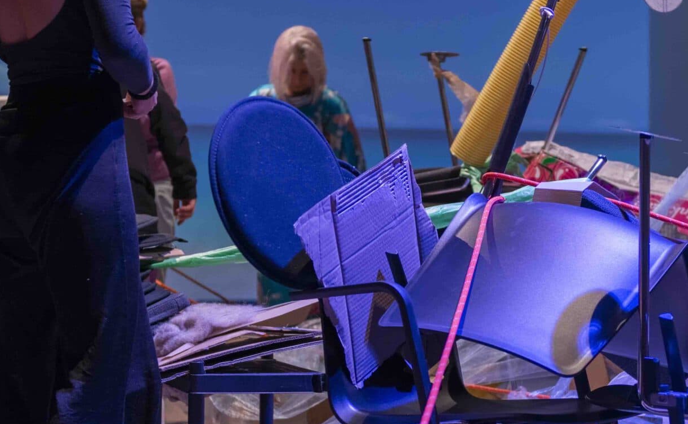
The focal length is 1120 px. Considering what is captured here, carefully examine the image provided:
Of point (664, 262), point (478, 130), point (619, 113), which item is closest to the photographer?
point (664, 262)

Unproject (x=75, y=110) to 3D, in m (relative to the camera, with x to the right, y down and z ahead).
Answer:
(-0.41, -0.16, 1.70)

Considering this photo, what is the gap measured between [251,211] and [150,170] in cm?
223

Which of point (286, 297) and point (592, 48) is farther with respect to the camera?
point (592, 48)

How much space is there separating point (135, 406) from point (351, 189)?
19.5 inches

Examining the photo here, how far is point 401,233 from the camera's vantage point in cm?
168

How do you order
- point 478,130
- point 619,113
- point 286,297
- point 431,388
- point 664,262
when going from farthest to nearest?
point 619,113, point 286,297, point 478,130, point 664,262, point 431,388

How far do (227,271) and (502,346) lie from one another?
6.25 metres

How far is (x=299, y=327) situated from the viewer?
224 centimetres

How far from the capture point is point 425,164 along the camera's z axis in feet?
26.5

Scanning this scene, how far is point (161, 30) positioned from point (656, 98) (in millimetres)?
3183

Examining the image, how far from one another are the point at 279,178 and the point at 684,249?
0.62 m

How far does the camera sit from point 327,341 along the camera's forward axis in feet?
5.36

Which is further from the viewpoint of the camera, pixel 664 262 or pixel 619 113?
pixel 619 113

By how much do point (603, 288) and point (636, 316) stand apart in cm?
12

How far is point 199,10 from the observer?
728 cm

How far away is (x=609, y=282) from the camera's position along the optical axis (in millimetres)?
1397

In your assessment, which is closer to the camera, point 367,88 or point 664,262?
point 664,262

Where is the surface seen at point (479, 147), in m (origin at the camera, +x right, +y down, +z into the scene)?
(0.25, -0.12, 2.04)

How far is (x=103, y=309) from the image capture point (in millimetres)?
1670

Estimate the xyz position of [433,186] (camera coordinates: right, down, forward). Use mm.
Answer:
(206, -60, 2573)

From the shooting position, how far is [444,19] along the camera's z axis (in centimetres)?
731

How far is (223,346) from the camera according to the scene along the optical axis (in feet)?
6.18
